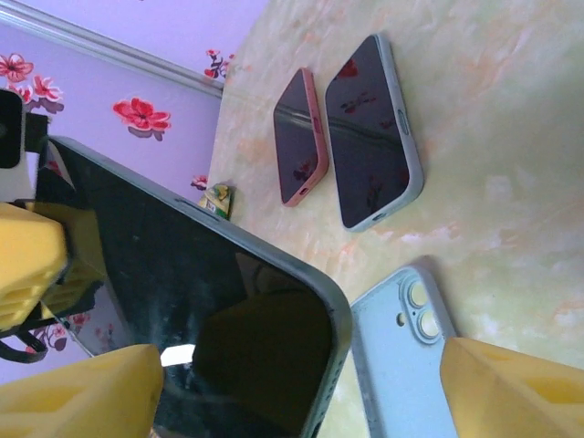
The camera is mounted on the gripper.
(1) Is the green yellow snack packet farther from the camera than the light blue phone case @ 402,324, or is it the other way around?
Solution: green yellow snack packet
